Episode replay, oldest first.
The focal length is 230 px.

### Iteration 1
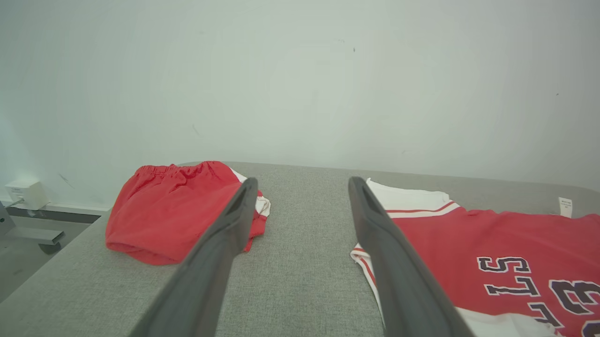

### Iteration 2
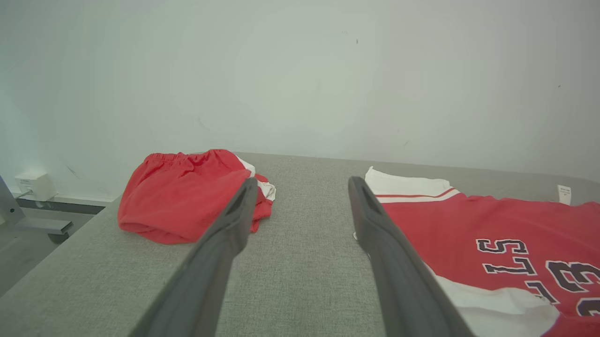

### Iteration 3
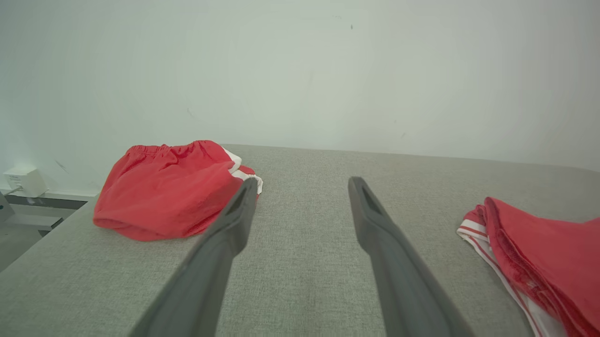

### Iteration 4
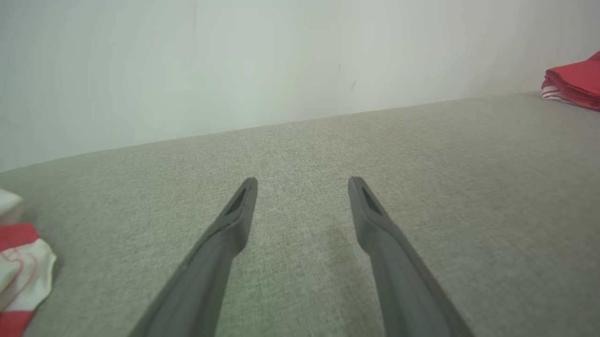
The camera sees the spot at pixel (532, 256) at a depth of 4 in.
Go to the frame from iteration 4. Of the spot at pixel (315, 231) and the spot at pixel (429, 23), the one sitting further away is the spot at pixel (429, 23).
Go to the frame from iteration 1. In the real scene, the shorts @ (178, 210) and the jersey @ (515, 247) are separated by 17 in, point to point.
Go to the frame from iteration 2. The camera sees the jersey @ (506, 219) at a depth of 12 in.
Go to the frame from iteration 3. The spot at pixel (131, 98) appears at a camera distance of 23 in.
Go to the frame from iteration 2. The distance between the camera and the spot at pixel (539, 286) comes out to 9 in.
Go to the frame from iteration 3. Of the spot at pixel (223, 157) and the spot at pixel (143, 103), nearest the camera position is the spot at pixel (223, 157).
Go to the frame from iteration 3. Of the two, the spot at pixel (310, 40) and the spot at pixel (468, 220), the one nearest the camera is the spot at pixel (468, 220).
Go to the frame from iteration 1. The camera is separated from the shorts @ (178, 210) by 11 in.
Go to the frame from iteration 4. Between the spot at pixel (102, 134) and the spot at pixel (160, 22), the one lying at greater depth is the spot at pixel (102, 134).
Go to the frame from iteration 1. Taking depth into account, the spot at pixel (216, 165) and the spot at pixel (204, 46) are 13 in apart.
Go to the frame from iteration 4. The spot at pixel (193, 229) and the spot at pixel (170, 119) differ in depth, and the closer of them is the spot at pixel (193, 229).
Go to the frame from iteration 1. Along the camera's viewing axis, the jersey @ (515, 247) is 11 in out.
